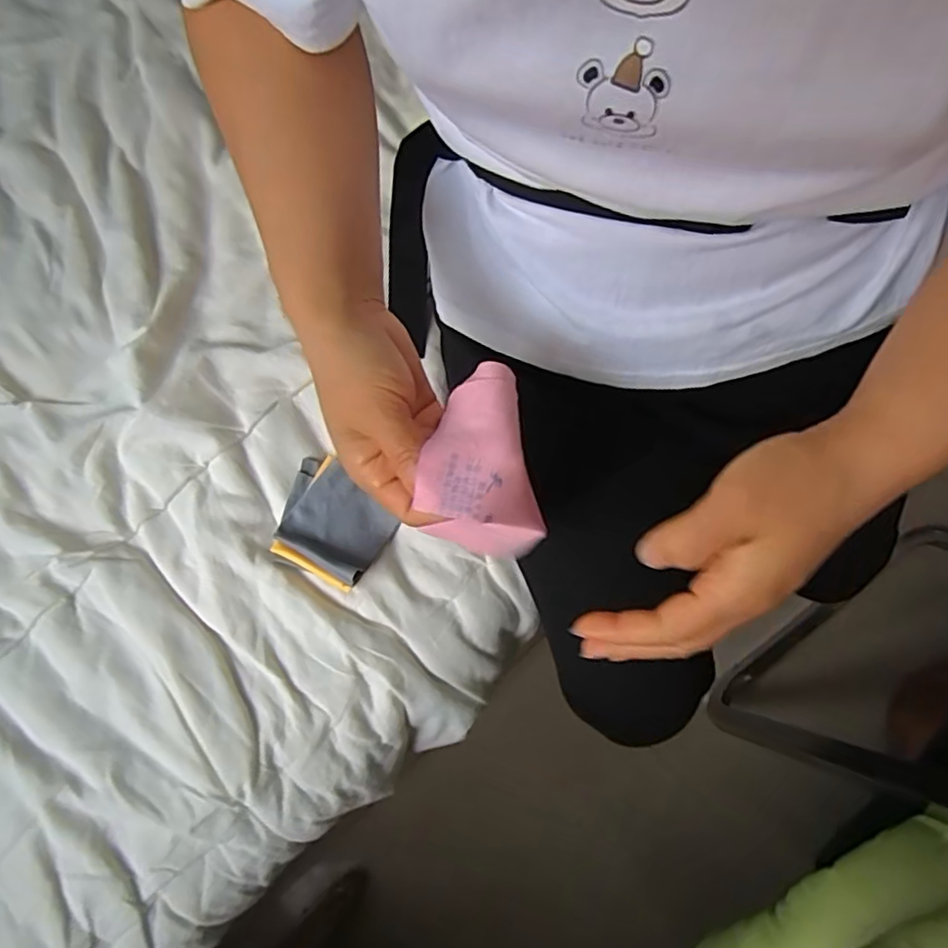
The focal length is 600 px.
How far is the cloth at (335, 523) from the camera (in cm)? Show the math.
Edge pixels: (293, 484), (393, 538)
True span ~ 9.1 cm
Apparent span = sqrt((393 - 293)**2 + (538 - 484)**2) = 114 px
Distance from the camera = focal length * true span / apparent span = 600 * 9.1 / 114 = 47.9 cm
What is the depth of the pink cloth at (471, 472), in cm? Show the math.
Edge pixels: (480, 363), (519, 557)
True span ~ 9.6 cm
Apparent span = sqrt((519 - 480)**2 + (557 - 363)**2) = 198 px
Distance from the camera = focal length * true span / apparent span = 600 * 9.6 / 198 = 29.1 cm
